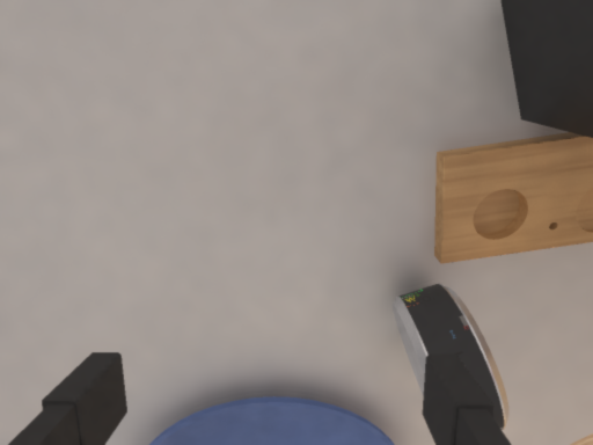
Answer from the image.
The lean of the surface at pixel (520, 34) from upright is 0°.
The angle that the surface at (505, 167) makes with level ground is 0°.
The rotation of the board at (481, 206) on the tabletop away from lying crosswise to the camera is 8°.
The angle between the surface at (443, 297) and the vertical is 5°.
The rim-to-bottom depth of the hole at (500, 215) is 0.4 inches.
